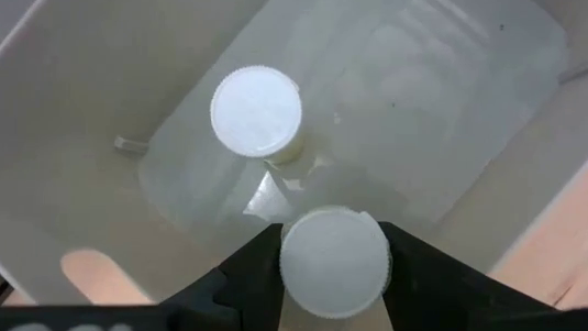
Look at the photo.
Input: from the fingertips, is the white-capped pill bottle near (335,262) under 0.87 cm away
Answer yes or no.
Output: No
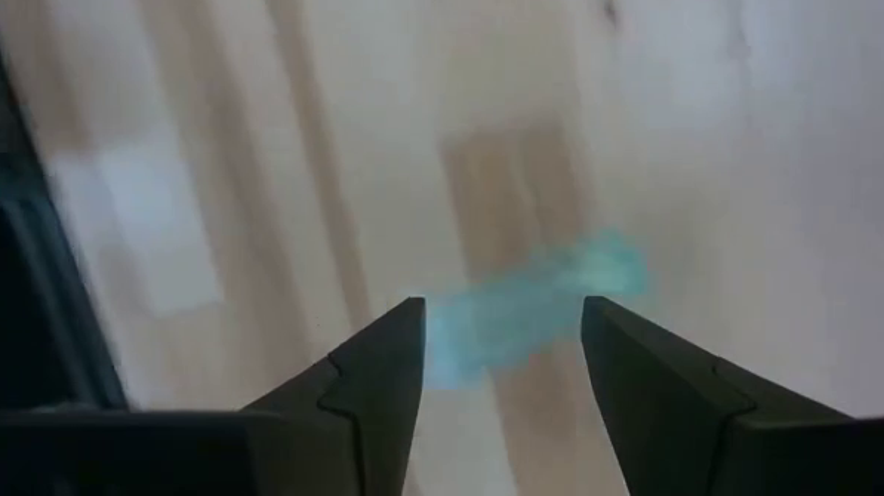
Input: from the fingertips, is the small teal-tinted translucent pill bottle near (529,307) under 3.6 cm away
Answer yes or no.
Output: No
